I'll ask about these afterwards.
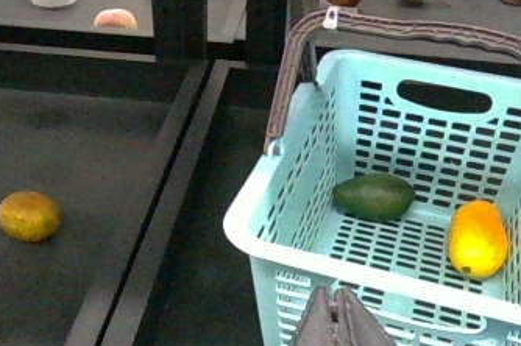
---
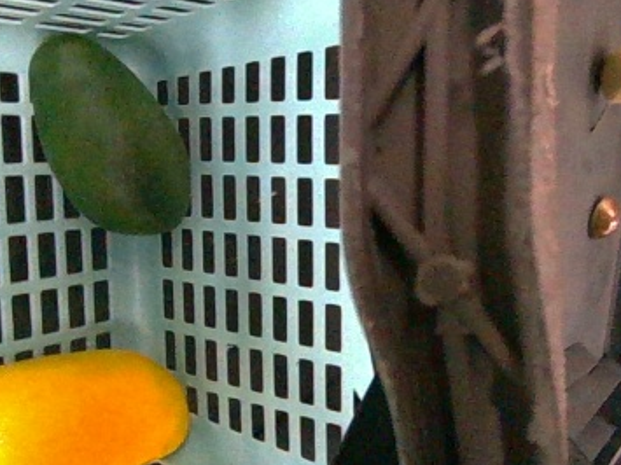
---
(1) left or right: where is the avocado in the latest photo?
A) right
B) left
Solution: B
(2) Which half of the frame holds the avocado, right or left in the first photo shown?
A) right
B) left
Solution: A
